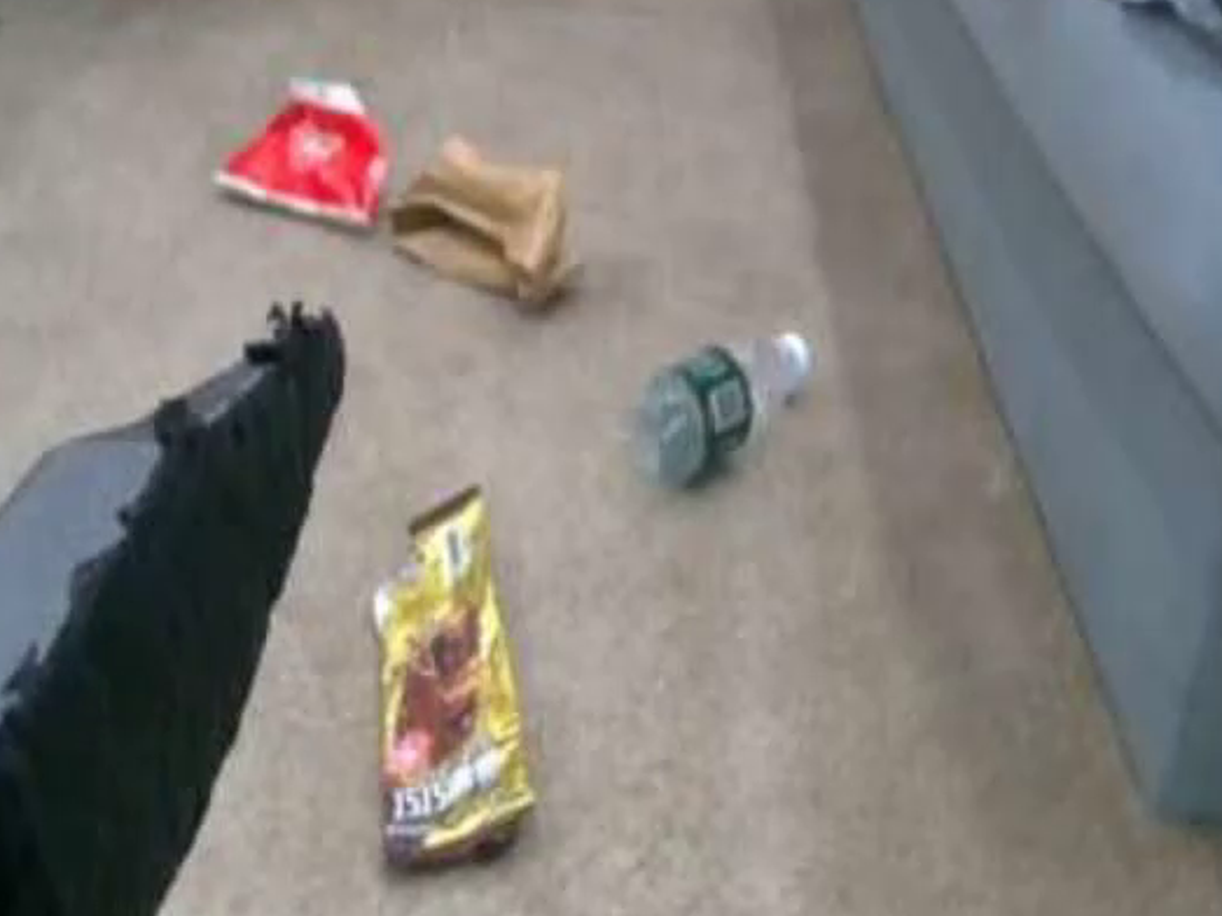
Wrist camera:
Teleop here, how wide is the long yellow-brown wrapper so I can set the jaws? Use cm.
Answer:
7.7cm
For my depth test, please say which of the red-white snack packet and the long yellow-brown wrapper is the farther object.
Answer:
the red-white snack packet
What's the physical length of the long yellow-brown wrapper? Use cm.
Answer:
19.9cm
